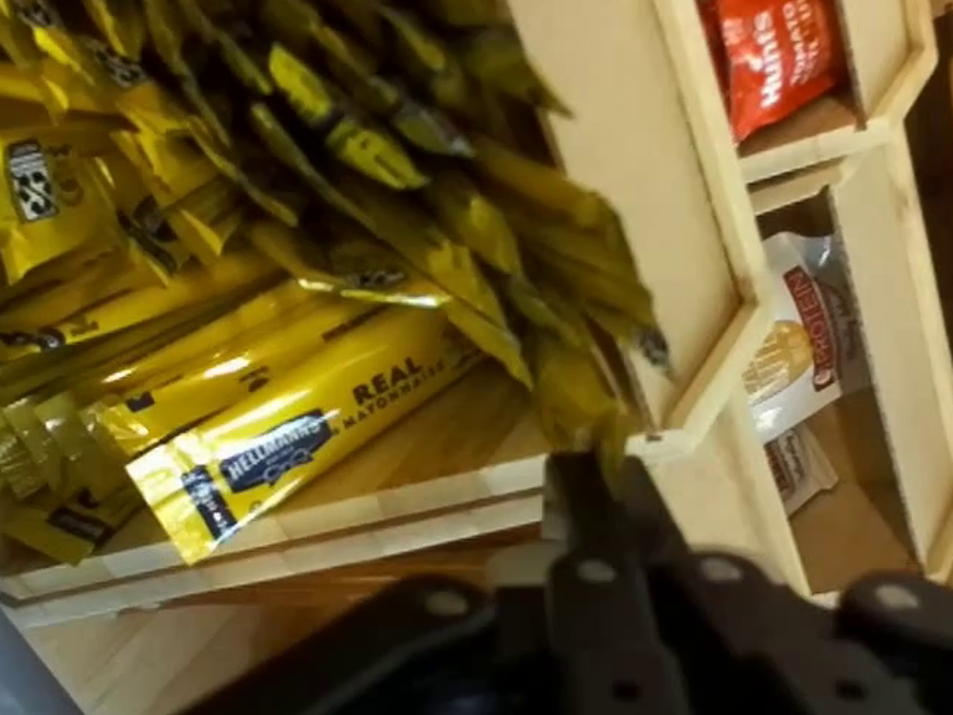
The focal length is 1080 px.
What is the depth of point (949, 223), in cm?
38.3
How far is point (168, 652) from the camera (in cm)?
31.8
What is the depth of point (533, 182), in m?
0.176
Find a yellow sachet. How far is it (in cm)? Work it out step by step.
Position in the image: (241, 463)
Opposite edges: (279, 382), (336, 463)
Apparent span = √((336 − 279)² + (463 − 382)²) = 99 px
Actual span ≈ 2.2 cm
Depth = focal length × actual span ÷ apparent span = 1080 × 2.2 ÷ 99 = 24.0 cm
